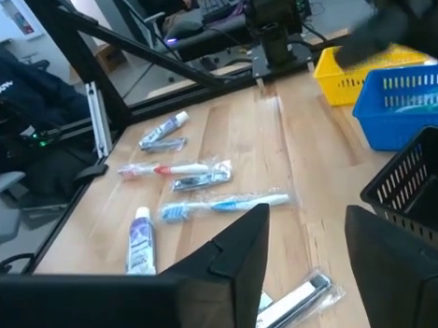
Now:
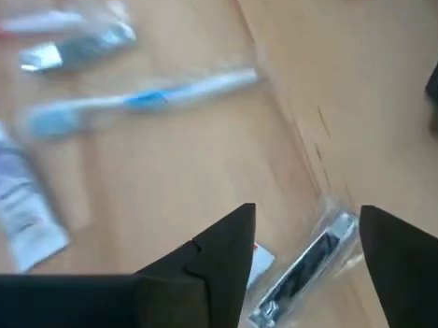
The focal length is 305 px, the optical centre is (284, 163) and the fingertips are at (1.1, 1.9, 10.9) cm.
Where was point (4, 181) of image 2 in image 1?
[139, 237]
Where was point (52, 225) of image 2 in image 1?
[151, 266]
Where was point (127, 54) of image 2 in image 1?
[224, 184]
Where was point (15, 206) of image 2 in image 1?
[138, 251]
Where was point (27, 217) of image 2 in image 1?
[141, 258]
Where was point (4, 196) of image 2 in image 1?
[136, 245]
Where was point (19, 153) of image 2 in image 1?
[151, 226]
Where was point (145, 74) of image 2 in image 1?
[230, 193]
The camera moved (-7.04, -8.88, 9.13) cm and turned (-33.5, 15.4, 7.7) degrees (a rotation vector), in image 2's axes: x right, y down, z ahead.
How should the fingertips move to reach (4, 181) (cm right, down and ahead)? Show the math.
Same point in image 1: (139, 237)
Lens distortion: small
Without the rotation = (139, 237) rotated by (33.5, -15.4, -7.7) degrees = (17, 79)
Disparity in y = 79 - 181 = -102 px
Pixels from centre = 79 - 163 = -84 px
Depth = (focal length × move down - pixels from centre × move ahead) / disparity = (305 × (-8.88) - (-84) × 9.13) / (-102) = (-2708.4 - (-766.92)) / (-102) = -1941.48 / (-102) = 19.0 cm
Right of the camera ≈ -17.7 cm
Down from the camera ≈ 1.1 cm
From the fingertips = (right, down, depth) - fingertips = (-17.7, 1.1, 19.0) - (1.1, 1.9, 10.9) = (-18.8, -0.8, 8.1) cm
Would closing now pinch that exact spot? no
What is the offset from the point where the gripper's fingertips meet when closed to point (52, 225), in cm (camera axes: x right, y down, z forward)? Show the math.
Same point in image 1: (151, 266)
Lens distortion: small
Without the rotation = (151, 266) rotated by (33.5, -15.4, -7.7) degrees = (50, 109)
Disparity in y = 109 - 225 = -116 px
Pixels from centre = 109 - 163 = -54 px
Depth = (focal length × move down - pixels from centre × move ahead) / disparity = (305 × (-8.88) - (-54) × 9.13) / (-116) = (-2708.4 - (-493.02)) / (-116) = -2215.38 / (-116) = 19.1 cm
Right of the camera ≈ -14.7 cm
Down from the camera ≈ 3.9 cm
From the fingertips = (right, down, depth) - fingertips = (-14.7, 3.9, 19.1) - (1.1, 1.9, 10.9) = (-15.8, 2.0, 8.2) cm
Would closing now pinch that exact spot? no
